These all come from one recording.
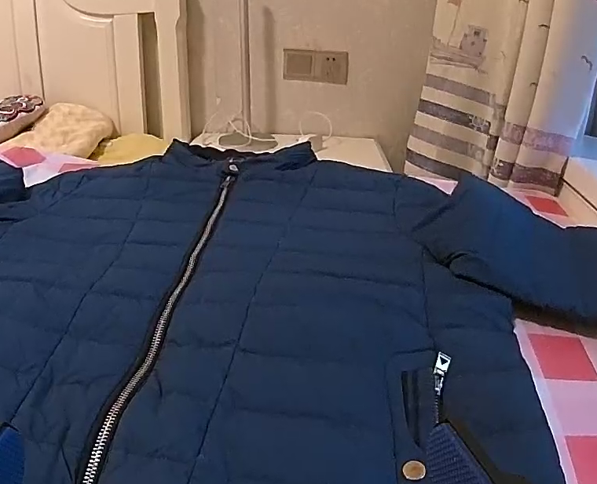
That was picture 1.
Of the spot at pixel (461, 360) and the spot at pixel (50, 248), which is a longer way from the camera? spot at pixel (50, 248)
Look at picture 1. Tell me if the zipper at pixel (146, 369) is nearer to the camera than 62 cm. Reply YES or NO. YES.
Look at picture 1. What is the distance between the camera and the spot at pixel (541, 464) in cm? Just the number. 23.7
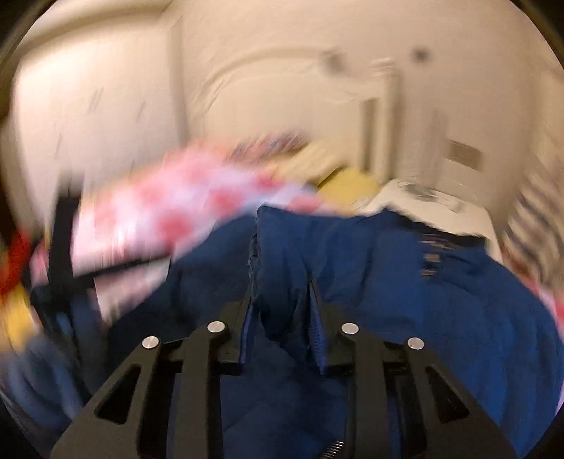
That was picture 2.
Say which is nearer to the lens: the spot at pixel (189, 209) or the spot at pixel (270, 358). spot at pixel (270, 358)
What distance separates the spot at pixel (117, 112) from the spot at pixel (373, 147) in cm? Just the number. 209.2
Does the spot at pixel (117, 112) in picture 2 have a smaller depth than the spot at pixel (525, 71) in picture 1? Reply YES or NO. NO.
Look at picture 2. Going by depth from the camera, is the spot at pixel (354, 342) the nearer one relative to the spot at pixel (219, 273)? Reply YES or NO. YES.
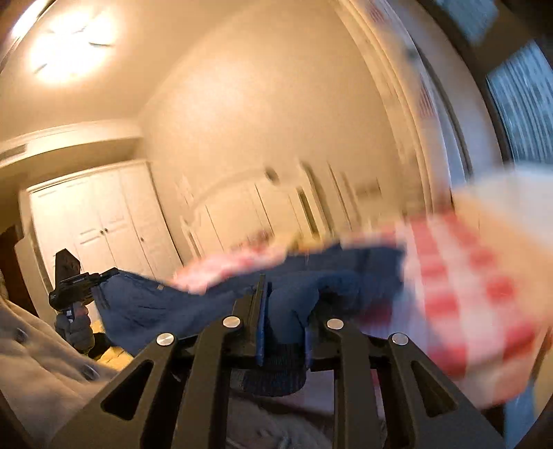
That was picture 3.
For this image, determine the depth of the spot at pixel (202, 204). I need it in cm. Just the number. 201.5
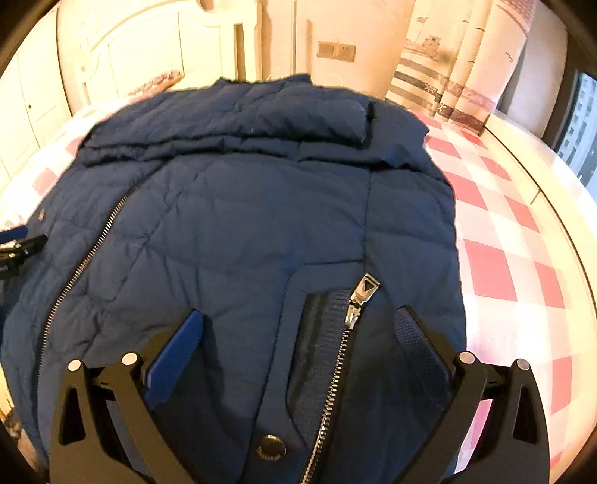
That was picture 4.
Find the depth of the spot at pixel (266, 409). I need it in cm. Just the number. 7.8
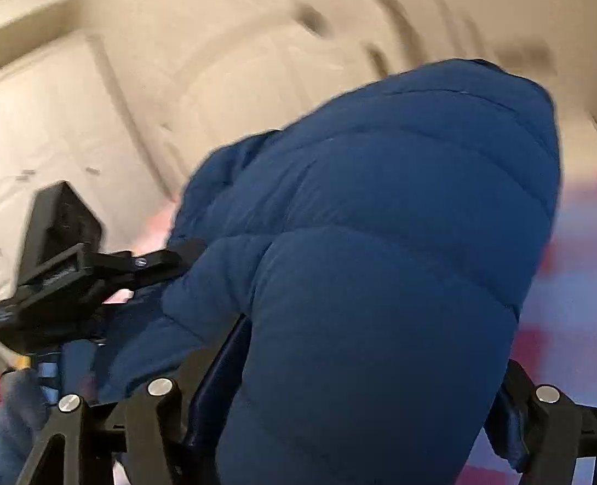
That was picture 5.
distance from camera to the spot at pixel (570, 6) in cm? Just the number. 53.5
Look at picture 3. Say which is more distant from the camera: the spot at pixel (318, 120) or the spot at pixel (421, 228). spot at pixel (318, 120)
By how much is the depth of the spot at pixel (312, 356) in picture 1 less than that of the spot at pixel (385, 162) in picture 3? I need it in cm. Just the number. 92.2
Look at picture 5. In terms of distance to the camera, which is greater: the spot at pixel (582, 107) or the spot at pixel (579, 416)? spot at pixel (582, 107)
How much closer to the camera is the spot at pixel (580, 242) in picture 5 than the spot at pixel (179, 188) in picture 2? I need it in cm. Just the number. 17.0
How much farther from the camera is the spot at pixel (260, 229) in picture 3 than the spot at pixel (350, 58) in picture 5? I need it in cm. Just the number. 76.6
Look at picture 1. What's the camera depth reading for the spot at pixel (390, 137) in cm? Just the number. 138.0
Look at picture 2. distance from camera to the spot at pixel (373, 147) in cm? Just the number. 89.0
